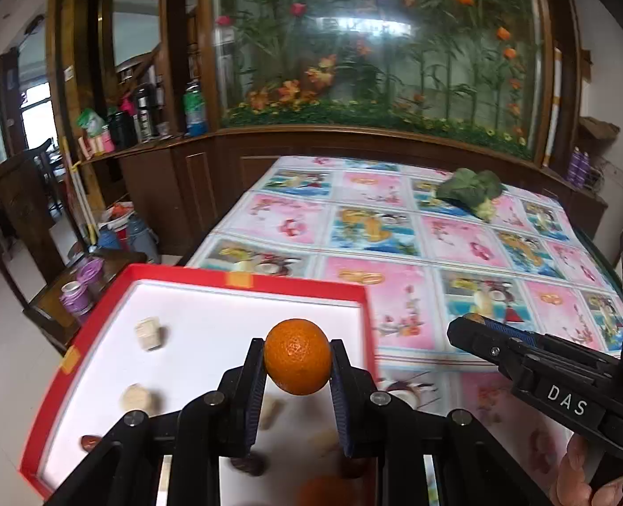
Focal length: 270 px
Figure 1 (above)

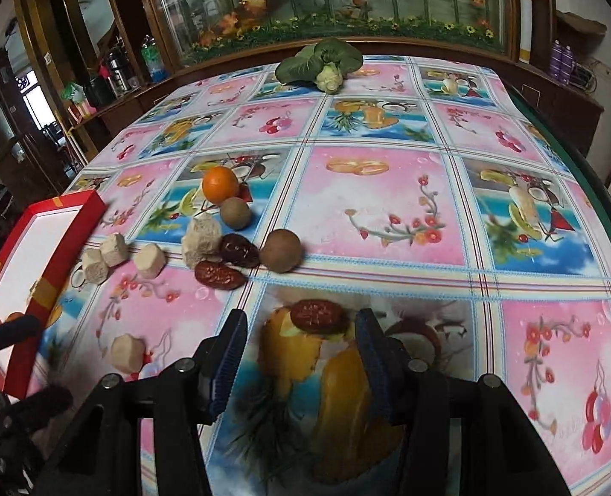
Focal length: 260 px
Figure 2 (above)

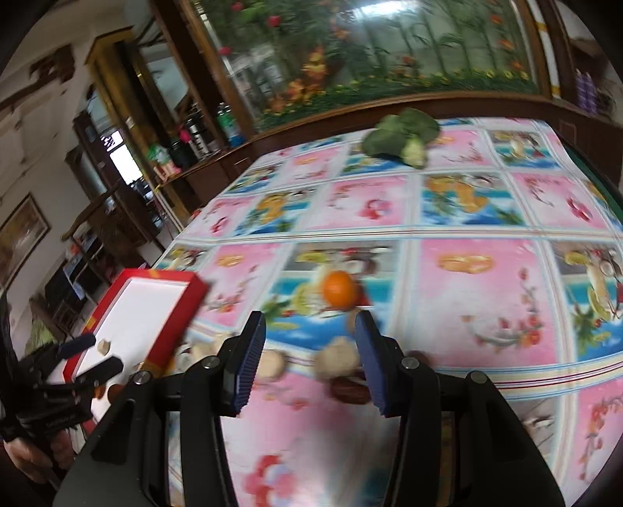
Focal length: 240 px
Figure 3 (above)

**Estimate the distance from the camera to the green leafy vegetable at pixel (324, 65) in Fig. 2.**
0.324 meters

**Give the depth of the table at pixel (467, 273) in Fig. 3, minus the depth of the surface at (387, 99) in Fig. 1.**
-0.992 meters

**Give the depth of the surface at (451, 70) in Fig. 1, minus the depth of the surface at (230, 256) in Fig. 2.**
0.851 meters

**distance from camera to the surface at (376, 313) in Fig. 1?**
0.265 meters

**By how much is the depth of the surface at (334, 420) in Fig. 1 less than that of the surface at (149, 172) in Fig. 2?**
0.113 meters

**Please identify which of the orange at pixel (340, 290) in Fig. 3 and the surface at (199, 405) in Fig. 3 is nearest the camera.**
the surface at (199, 405) in Fig. 3

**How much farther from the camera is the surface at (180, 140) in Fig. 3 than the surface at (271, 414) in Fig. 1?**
1.273 meters

